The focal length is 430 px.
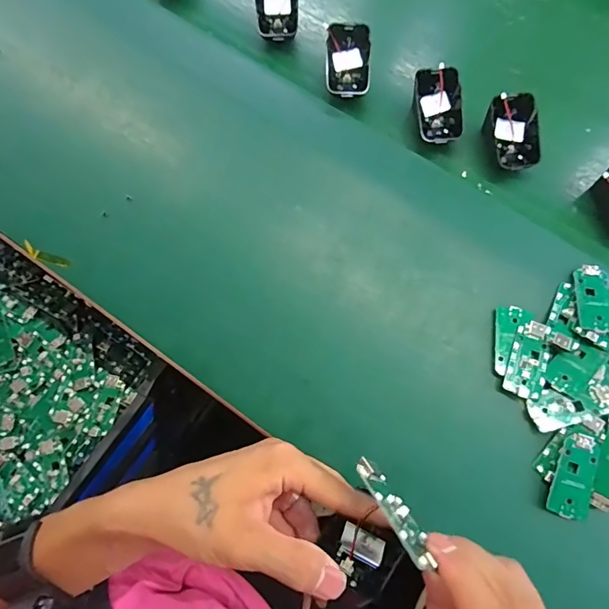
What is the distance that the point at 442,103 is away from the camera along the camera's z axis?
0.426m

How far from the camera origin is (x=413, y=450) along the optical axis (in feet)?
1.123

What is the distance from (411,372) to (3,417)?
429 millimetres

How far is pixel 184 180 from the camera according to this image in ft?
1.411

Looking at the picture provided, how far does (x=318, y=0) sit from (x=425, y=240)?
0.320 m

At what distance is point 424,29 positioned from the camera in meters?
0.496

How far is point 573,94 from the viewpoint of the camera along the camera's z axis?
0.463 m

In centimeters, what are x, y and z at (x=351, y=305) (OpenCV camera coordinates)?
(4.2, 0.2, 38.5)

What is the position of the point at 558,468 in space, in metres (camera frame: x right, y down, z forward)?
(0.200, 0.129, 0.334)

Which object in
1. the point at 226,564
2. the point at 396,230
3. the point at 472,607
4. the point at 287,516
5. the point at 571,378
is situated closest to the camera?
the point at 472,607

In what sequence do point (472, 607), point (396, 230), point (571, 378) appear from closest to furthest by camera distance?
point (472, 607) → point (571, 378) → point (396, 230)

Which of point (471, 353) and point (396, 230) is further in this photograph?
point (396, 230)

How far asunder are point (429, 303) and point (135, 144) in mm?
324

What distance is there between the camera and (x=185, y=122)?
0.451 meters

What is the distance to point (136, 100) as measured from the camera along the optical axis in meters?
0.457

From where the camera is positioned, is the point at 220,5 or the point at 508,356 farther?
the point at 220,5

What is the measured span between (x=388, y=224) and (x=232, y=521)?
293 millimetres

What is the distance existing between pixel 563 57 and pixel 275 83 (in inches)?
12.45

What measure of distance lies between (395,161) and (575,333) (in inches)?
9.03

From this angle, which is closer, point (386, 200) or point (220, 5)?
point (386, 200)

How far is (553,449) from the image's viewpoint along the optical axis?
0.343 meters

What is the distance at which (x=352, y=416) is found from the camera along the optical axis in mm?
361

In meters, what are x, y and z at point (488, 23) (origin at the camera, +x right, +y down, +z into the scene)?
(0.208, -0.318, 0.495)
